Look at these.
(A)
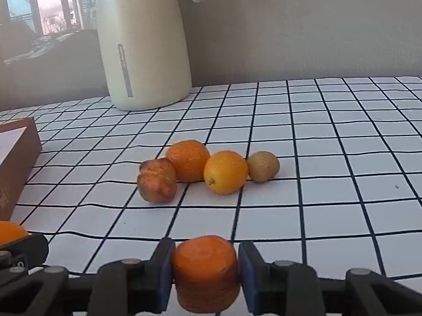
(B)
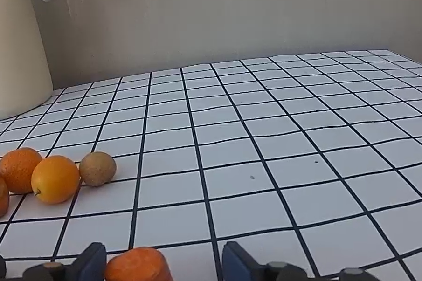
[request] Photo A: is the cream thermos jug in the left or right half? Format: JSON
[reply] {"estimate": "left"}
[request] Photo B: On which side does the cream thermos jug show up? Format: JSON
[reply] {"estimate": "left"}
